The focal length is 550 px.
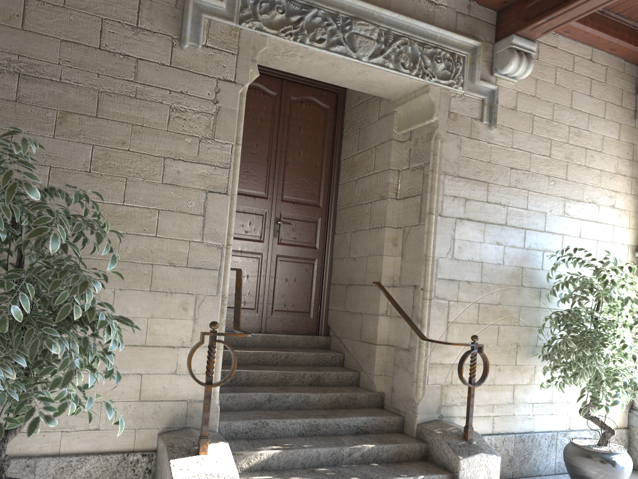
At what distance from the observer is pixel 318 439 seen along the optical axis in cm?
321

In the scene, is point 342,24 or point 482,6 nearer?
point 342,24

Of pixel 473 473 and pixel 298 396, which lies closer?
pixel 473 473

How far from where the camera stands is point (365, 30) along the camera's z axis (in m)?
3.27

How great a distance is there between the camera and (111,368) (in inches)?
81.5

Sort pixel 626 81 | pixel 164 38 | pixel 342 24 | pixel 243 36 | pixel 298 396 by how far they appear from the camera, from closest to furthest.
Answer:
1. pixel 164 38
2. pixel 243 36
3. pixel 342 24
4. pixel 298 396
5. pixel 626 81

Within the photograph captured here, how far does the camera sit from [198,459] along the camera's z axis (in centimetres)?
252

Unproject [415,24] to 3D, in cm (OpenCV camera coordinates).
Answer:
(60, -149, 343)

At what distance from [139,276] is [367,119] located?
7.42ft

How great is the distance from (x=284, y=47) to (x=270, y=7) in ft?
0.73

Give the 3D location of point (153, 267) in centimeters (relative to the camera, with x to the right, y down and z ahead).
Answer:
(-83, 1, 277)

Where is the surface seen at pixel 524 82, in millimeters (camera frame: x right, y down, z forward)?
(1443, -1283, 3869)

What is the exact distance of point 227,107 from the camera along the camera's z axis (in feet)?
9.65

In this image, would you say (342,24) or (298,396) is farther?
(298,396)

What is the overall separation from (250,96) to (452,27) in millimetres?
1566

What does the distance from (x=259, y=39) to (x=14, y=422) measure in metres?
2.24

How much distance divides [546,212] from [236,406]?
2.53m

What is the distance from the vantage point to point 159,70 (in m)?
2.79

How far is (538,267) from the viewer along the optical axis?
391 cm

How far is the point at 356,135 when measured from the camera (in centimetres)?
435

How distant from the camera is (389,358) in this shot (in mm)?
3788

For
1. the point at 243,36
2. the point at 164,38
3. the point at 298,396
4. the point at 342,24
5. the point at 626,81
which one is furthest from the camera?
the point at 626,81

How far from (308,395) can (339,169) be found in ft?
6.29
